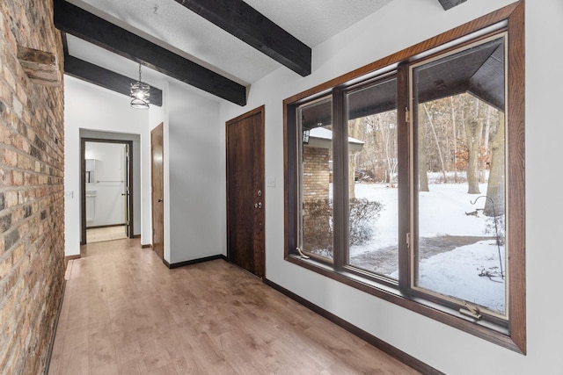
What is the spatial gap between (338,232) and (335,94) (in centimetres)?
125

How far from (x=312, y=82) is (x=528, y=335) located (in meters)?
2.32

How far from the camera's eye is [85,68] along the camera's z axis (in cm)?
382

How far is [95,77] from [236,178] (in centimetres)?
247

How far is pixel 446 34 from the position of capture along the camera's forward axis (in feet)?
5.34

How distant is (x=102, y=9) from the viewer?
252cm

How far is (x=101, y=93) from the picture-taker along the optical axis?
15.6ft

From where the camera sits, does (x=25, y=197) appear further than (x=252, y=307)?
No

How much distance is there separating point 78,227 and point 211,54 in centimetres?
363

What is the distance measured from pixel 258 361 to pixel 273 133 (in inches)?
87.9

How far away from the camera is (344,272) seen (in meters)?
2.37

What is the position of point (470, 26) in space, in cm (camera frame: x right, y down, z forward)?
(105, -90, 152)

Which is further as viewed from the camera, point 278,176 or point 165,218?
point 165,218

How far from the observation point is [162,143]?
4.24m

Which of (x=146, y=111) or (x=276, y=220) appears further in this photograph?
(x=146, y=111)

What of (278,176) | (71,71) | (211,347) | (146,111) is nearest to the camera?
(211,347)

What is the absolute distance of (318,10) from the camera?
208 centimetres

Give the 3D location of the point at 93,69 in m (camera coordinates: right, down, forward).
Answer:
(-2.66, -1.67, 3.88)

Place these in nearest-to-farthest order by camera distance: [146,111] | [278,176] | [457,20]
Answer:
1. [457,20]
2. [278,176]
3. [146,111]

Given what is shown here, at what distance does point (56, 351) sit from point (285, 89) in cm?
300

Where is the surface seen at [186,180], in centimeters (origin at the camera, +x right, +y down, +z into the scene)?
(-142, -10, 407)

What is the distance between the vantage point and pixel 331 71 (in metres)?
2.40

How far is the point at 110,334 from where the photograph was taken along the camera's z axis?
7.43 ft
